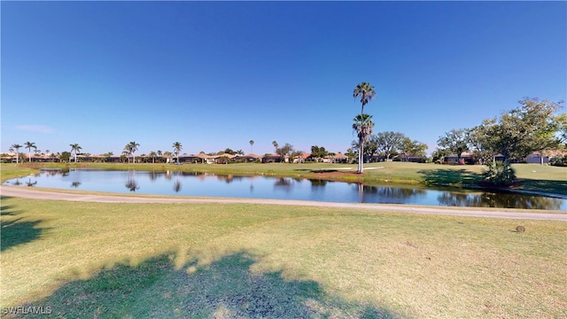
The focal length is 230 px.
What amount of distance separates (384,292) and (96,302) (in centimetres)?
508

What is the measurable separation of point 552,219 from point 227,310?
1574 cm

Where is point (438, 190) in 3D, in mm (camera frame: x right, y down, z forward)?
(19688, 3892, 29641)

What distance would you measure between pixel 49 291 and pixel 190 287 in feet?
8.34

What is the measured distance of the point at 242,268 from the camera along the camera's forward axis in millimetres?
5340

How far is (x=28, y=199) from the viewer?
1458cm

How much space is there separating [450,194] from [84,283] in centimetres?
3134

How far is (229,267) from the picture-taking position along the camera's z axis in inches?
213

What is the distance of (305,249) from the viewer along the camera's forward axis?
6.55 m

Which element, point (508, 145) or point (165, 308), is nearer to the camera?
point (165, 308)

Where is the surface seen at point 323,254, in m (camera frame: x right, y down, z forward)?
(1.07, 2.52, 6.15)

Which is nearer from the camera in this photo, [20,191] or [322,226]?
[322,226]

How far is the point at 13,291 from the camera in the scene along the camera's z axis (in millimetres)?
4359

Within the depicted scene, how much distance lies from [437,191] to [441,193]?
4.64ft

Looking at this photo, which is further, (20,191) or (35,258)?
(20,191)

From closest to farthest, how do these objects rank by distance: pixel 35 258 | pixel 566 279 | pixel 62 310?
1. pixel 62 310
2. pixel 566 279
3. pixel 35 258

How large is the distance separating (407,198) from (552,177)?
2595 cm

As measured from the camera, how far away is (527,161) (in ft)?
233

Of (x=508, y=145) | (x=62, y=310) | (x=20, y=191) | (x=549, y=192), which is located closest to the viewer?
(x=62, y=310)

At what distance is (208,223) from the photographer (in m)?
9.37

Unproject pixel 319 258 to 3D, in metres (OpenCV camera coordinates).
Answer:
(0.91, 2.51, 5.92)

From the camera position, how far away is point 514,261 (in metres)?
5.68

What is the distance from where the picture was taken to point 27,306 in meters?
3.90
